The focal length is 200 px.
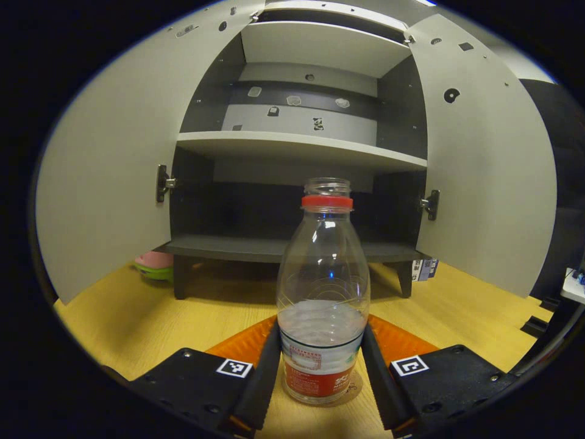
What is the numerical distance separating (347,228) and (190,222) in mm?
375

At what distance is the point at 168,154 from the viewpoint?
240 millimetres

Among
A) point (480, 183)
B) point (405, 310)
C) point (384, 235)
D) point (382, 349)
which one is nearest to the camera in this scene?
point (382, 349)

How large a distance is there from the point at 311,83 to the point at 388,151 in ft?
1.412

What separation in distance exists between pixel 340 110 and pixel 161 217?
1.913 feet

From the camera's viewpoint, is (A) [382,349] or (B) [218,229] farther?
(B) [218,229]

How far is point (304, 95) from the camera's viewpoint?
49.6 centimetres

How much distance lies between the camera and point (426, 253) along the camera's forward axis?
0.302 m

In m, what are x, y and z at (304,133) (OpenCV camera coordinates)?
(0.028, -0.288, 0.527)

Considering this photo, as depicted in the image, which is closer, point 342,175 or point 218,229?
point 218,229

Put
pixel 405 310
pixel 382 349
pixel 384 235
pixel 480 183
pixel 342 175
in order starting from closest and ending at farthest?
1. pixel 382 349
2. pixel 480 183
3. pixel 405 310
4. pixel 384 235
5. pixel 342 175

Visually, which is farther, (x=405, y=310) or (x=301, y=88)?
(x=301, y=88)

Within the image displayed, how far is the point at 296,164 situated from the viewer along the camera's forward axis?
512 mm

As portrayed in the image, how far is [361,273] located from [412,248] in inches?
12.63

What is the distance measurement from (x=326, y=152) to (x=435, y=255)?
295mm

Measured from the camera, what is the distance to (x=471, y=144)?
7.25 inches

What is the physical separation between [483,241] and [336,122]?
0.532m

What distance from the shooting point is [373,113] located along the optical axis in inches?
20.41

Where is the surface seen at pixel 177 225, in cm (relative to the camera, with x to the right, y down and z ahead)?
(-21.9, 1.3, 32.3)

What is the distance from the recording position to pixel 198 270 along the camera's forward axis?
17.96 inches

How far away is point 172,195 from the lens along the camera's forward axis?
0.946 ft

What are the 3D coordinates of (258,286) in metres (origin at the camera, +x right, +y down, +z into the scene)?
(-0.083, 0.175, 0.422)

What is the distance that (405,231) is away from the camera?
38.1 cm
